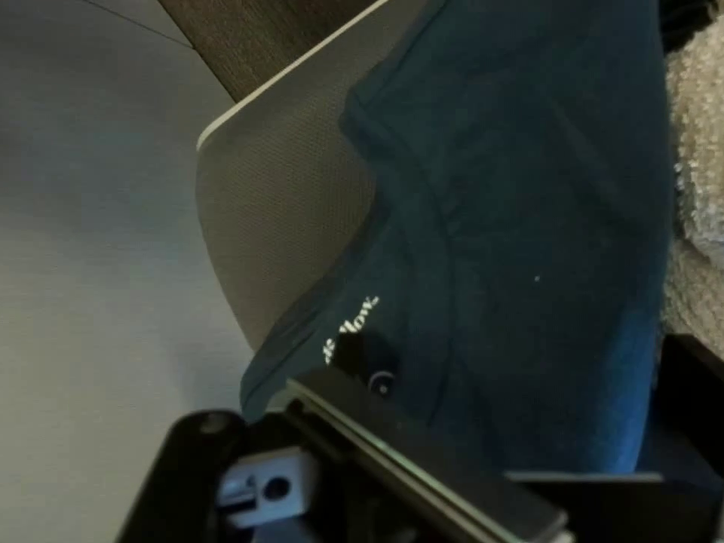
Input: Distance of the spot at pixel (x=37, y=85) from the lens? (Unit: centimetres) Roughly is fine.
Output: 60
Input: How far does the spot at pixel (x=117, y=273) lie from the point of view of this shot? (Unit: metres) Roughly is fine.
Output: 0.52
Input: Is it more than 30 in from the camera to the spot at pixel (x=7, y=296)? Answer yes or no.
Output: No.
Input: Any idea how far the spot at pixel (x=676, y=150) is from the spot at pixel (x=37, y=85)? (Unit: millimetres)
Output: 644
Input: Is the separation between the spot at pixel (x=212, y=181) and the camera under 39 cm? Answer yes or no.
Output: Yes.
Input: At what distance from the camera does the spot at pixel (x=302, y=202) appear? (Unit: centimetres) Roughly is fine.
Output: 23
